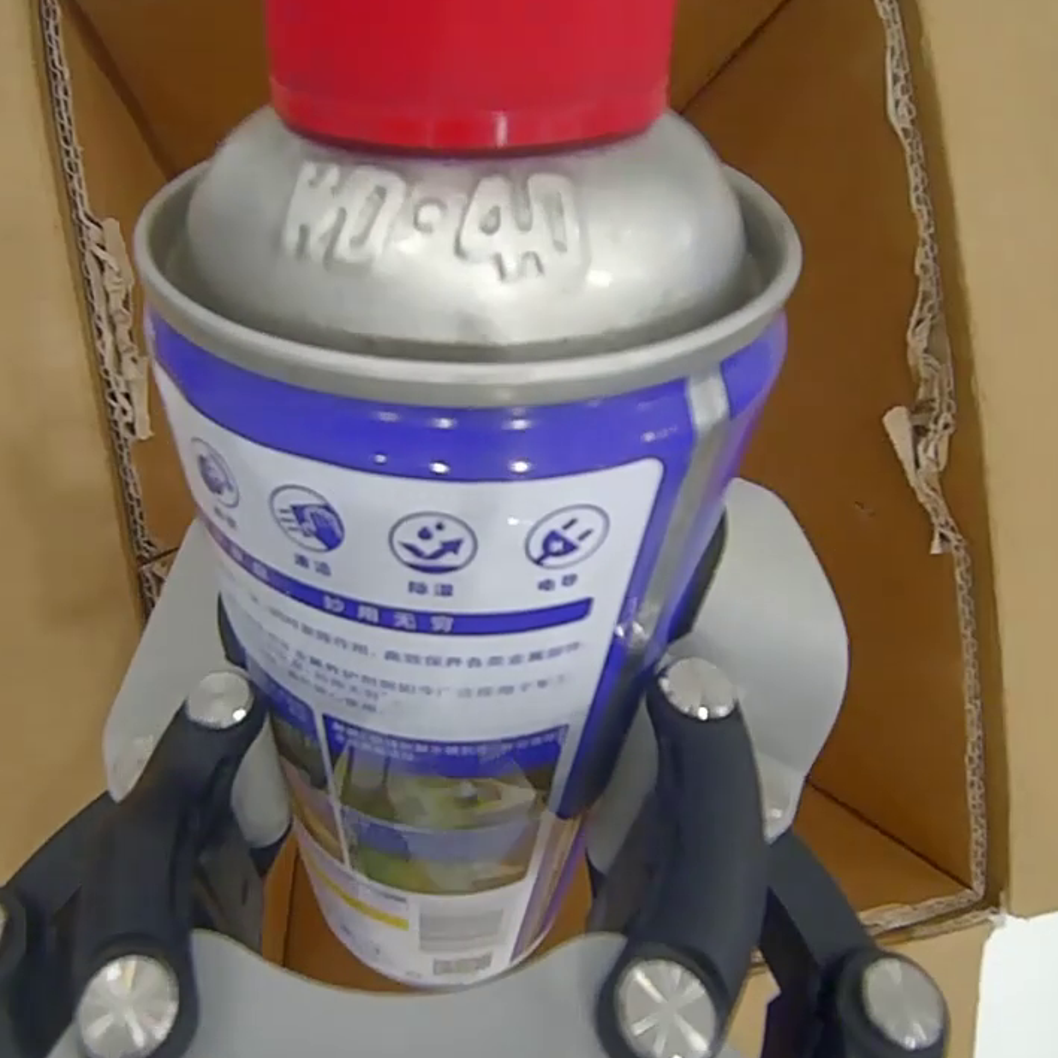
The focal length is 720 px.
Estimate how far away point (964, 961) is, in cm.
21.6
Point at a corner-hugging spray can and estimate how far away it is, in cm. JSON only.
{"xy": [470, 333], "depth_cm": 5.7}
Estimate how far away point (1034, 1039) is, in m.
0.415
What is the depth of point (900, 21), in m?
0.190
